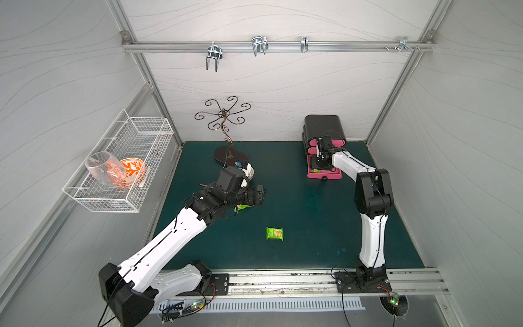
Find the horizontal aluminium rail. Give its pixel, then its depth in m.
(128, 46), 0.788 m
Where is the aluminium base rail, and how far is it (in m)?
(244, 282), 0.765 m
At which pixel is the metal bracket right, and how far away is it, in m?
(403, 45), 0.784 m
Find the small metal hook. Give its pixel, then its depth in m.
(304, 46), 0.803 m
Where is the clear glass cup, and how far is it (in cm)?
(113, 173), 56.7 cm
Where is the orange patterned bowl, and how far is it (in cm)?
(126, 173), 67.8 cm
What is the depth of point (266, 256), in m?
0.827
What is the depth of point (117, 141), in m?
0.715
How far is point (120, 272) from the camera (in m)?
0.395
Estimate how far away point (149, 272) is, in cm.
40.4
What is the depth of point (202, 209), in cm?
49.3
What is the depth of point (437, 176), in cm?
78.4
